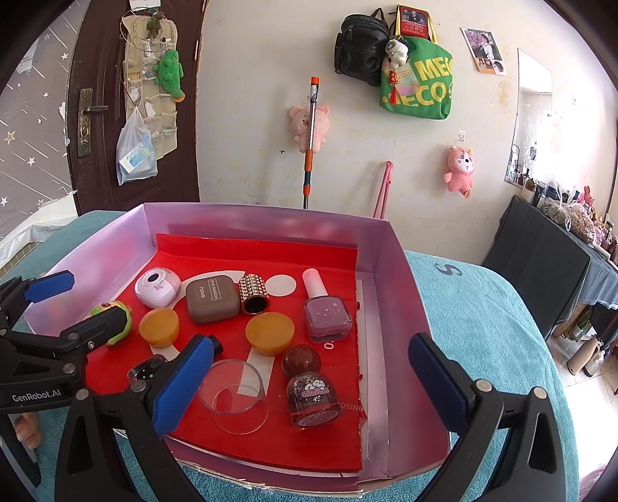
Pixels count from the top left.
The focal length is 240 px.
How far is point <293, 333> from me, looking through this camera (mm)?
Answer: 168 mm
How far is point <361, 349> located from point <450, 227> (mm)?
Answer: 1227 mm
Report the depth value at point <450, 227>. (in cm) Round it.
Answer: 112 cm
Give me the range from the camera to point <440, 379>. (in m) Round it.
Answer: 0.07 m
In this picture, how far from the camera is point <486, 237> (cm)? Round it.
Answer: 110 cm
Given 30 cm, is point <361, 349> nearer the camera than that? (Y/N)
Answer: Y
